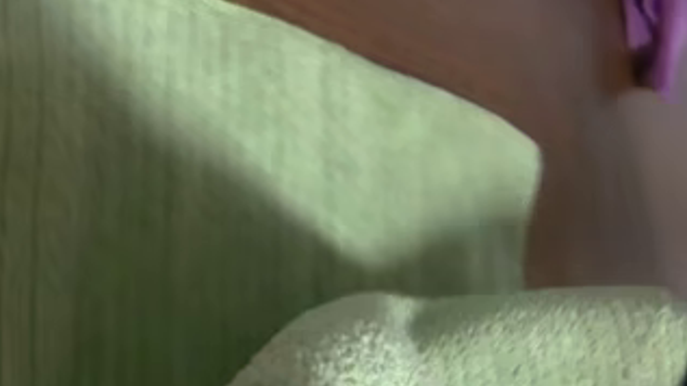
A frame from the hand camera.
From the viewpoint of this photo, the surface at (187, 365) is 0.202 m away.
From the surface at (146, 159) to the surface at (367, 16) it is 0.133 m.
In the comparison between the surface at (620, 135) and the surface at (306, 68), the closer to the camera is the surface at (306, 68).
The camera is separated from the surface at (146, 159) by 0.198 m.
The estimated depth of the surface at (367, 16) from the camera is 0.295 m.
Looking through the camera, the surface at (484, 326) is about 0.225 m away.
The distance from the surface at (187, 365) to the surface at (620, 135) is 0.447 m.
